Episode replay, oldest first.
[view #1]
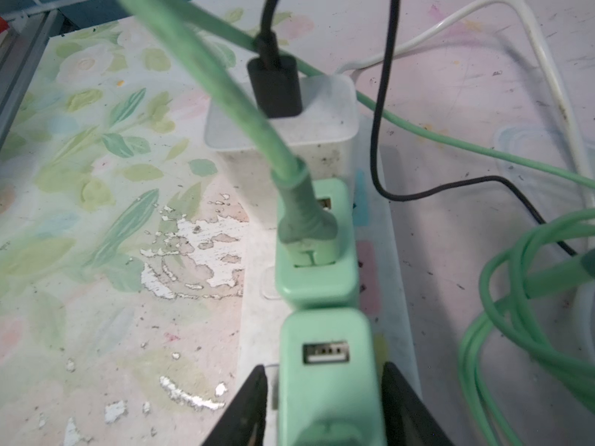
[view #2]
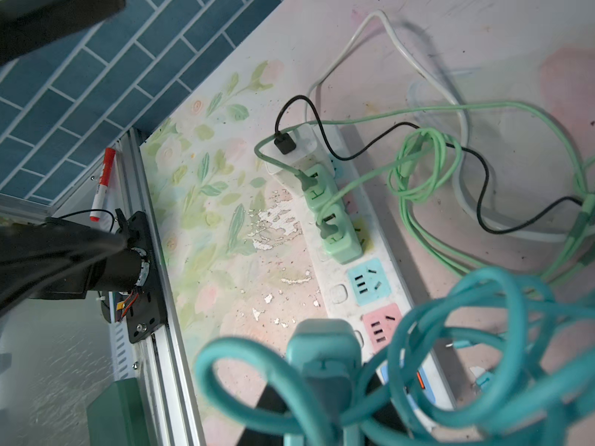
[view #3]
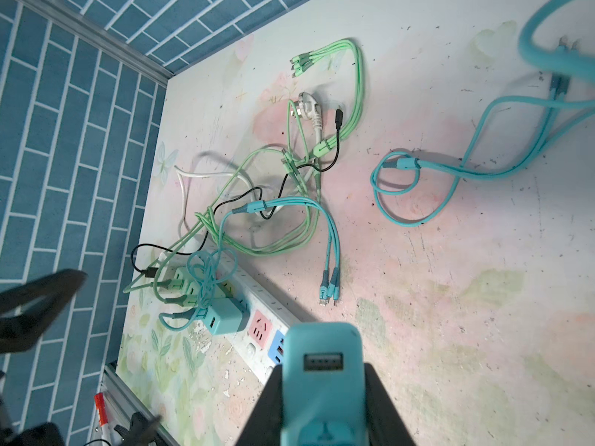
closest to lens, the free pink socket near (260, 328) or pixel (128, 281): the free pink socket near (260, 328)
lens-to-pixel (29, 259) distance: 22.8 in
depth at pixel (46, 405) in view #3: 23.6 in
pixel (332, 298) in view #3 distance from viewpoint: 11.6 in
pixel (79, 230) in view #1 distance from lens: 8.1 in
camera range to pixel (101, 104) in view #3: 26.2 in
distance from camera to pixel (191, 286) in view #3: 13.8 in
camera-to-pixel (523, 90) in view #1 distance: 7.3 in
